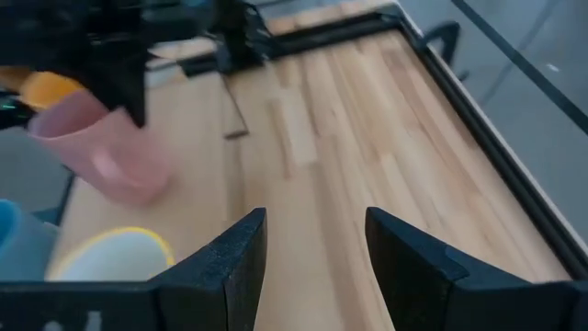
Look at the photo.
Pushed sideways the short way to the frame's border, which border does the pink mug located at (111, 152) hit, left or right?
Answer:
Left.
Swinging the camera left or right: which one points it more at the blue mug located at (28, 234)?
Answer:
Left.
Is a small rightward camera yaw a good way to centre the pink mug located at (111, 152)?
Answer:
No.
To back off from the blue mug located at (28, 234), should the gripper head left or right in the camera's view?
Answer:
Right.
